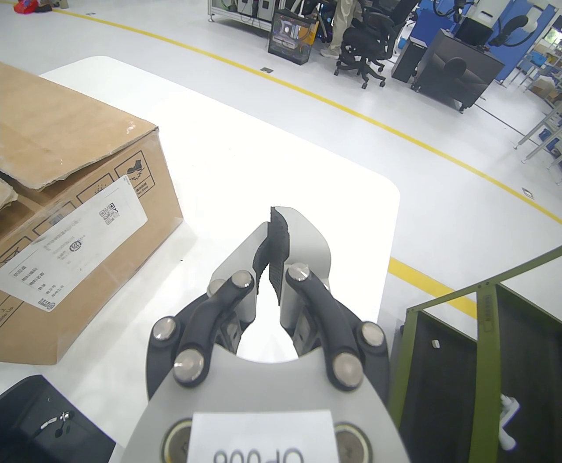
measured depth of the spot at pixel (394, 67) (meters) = 2.8
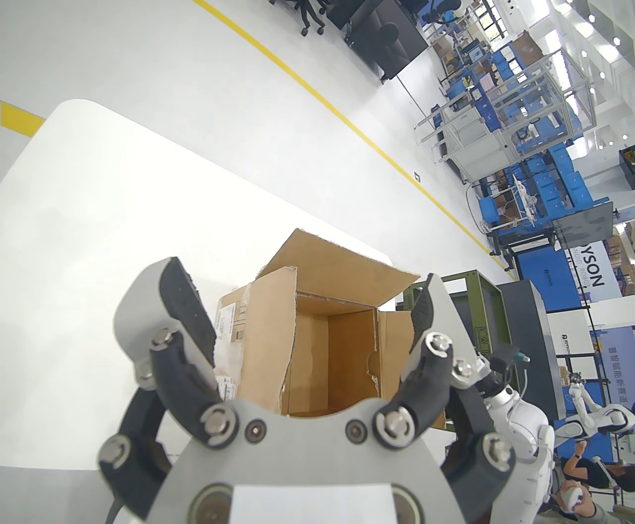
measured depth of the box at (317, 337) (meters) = 0.6
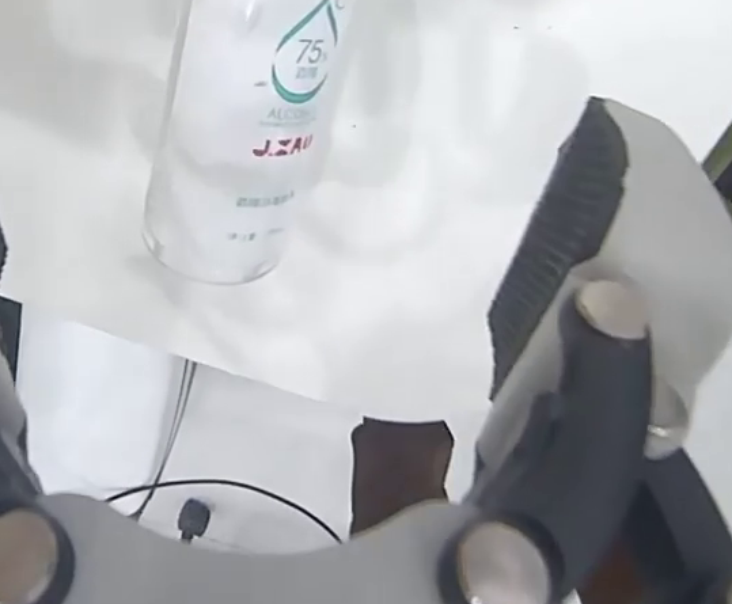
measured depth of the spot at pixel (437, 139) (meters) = 0.2
